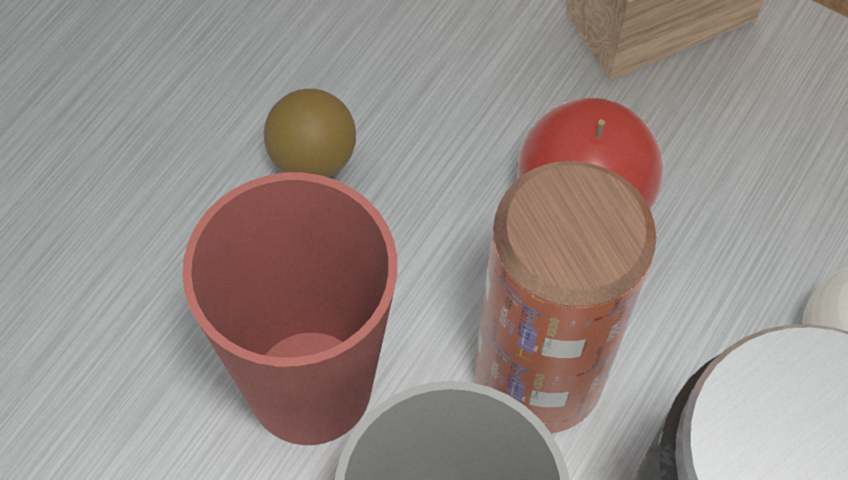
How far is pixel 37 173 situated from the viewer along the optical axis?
0.60m

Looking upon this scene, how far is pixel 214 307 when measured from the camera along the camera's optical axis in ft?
1.59

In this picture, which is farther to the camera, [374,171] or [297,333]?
[374,171]

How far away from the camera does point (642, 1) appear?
0.57 metres

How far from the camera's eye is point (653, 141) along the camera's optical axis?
557mm

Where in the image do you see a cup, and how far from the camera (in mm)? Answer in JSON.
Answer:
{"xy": [295, 299], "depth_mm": 537}

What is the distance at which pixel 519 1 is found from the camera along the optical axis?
0.64 m

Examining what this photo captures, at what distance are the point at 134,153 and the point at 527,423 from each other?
24.0 cm

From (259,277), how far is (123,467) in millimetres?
98

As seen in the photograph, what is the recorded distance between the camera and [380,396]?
1.817 ft

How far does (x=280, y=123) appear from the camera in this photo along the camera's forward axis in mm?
569

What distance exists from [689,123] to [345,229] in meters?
0.20

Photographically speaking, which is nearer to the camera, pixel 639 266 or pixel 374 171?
pixel 639 266

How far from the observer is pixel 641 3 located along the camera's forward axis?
0.58m

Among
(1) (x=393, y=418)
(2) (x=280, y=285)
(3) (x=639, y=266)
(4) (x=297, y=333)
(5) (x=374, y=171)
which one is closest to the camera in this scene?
(3) (x=639, y=266)

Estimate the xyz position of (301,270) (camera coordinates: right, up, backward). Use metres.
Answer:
(-0.047, -0.012, -0.519)

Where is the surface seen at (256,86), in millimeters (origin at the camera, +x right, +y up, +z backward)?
(-76, 70, -620)

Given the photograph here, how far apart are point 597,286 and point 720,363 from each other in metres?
0.05
